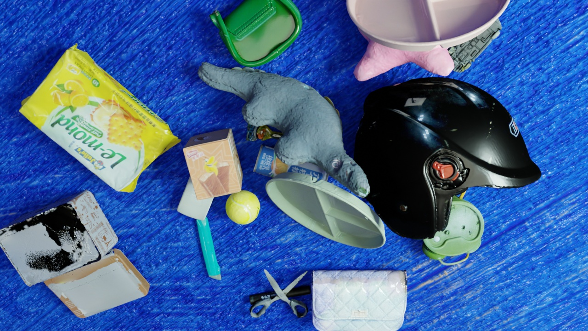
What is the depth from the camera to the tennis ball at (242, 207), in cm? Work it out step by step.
Opposite edges: (225, 207), (260, 207)
Physical span across the line of sight ≈ 6.6 cm
Span in the image = 260 - 225 = 35 px
Focal length ≈ 420 px
Depth = focal length × physical span / span in the image = 420 × 6.6 / 35 = 79.2 cm
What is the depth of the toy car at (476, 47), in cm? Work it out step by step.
Opposite edges: (451, 57), (501, 27)
Physical span across the line of sight ≈ 9.9 cm
Span in the image = √((501 - 451)² + (57 - 27)²) = 58 px
Depth = focal length × physical span / span in the image = 420 × 9.9 / 58 = 71.7 cm
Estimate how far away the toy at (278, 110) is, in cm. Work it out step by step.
Opposite edges: (240, 67), (365, 196)
Physical span across the line of sight ≈ 29.9 cm
Span in the image = √((365 - 240)² + (196 - 67)²) = 180 px
Depth = focal length × physical span / span in the image = 420 × 29.9 / 180 = 69.8 cm
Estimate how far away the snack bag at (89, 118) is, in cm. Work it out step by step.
Opposite edges: (46, 75), (149, 164)
Physical span across the line of sight ≈ 24.2 cm
Span in the image = √((149 - 46)² + (164 - 75)²) = 136 px
Depth = focal length × physical span / span in the image = 420 × 24.2 / 136 = 74.7 cm
